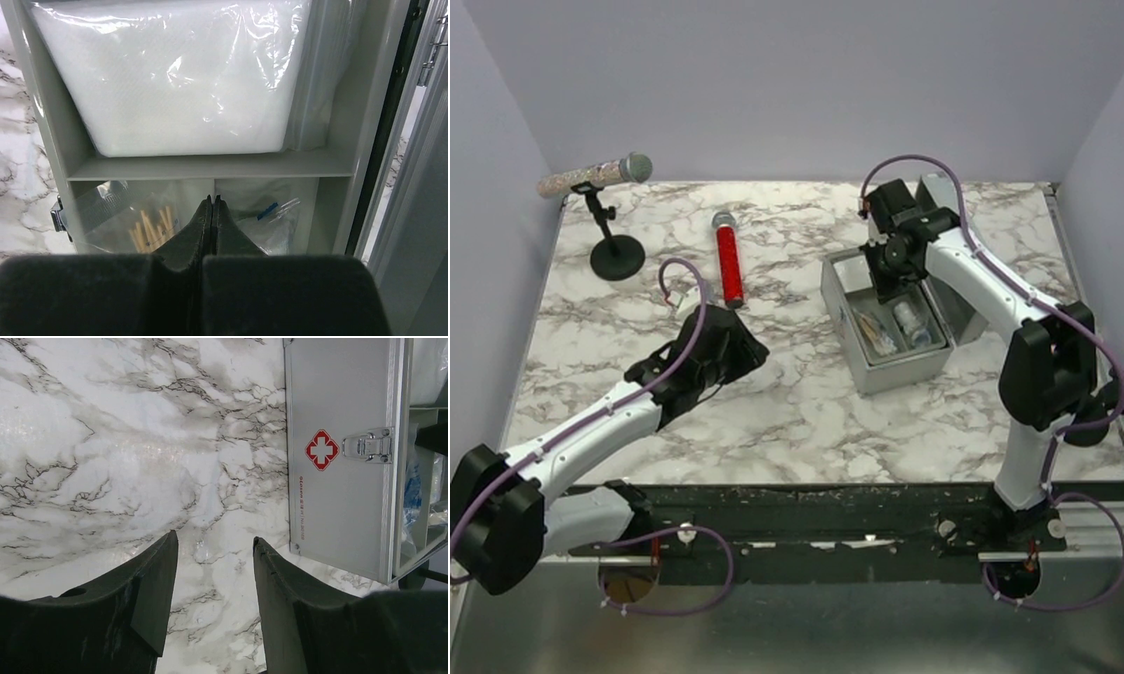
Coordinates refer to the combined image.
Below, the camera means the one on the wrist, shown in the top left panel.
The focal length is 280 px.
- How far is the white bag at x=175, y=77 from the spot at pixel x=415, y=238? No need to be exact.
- 142 mm.
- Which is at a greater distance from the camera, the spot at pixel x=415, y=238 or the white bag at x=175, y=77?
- The spot at pixel x=415, y=238.
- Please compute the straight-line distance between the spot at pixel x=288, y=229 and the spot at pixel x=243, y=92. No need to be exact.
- 104 mm.
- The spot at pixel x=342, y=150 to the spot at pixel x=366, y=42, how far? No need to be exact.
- 51 mm.
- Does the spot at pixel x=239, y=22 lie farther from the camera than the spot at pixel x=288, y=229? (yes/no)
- No.
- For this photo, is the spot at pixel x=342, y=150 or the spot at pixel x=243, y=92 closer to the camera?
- The spot at pixel x=243, y=92.
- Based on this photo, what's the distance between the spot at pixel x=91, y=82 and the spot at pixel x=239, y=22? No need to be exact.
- 66 mm.
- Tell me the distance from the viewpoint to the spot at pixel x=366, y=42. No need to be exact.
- 120 mm.
